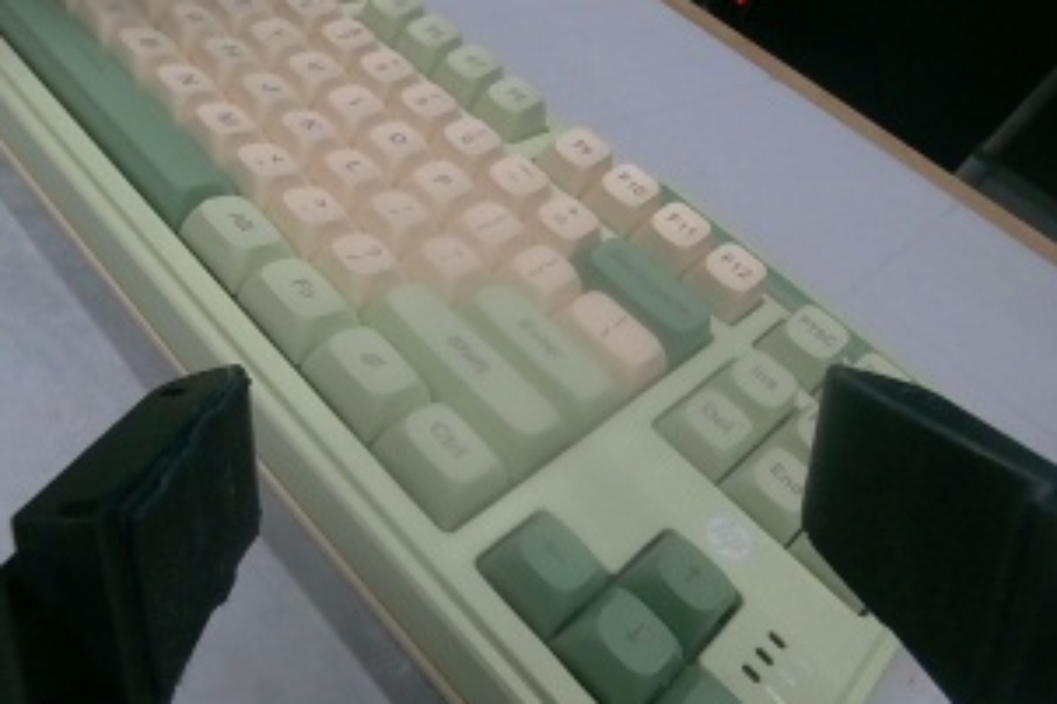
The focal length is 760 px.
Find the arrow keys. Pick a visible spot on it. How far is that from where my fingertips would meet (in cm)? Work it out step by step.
Where the fingertips would meet: at (531, 432), depth ≈ 11.2 cm
Arrow keys: at (631, 642), depth ≈ 12.8 cm
Forward = object depth − fingertip depth = 12.8 − 11.2 = 1.6 cm
Right of the fingertips ≈ 1.8 cm
Down from the fingertips ≈ 3.6 cm
Straight-line distance = √(forward² + right² + down²) = √(1.6² + 1.8² + 3.6²) = 4.3 cm
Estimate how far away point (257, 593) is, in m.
0.145
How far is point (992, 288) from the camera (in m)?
0.334
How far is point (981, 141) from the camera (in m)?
1.411
